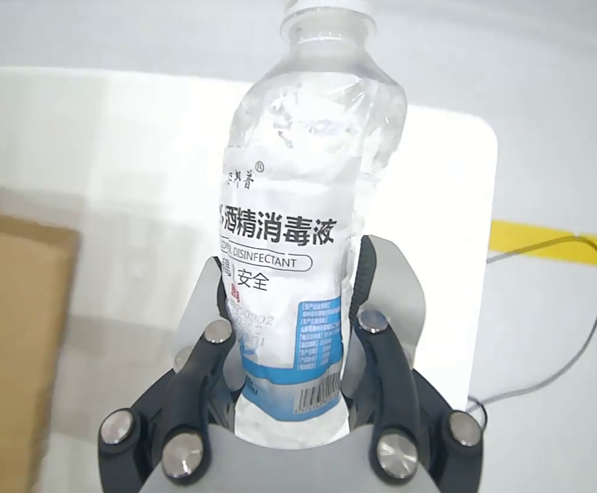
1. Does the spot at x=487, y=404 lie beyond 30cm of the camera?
yes
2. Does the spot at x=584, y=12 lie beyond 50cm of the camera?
yes
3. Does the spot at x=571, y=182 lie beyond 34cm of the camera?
yes
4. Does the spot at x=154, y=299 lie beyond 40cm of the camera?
no
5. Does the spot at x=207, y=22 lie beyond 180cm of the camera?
no
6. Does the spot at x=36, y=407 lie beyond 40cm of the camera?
no
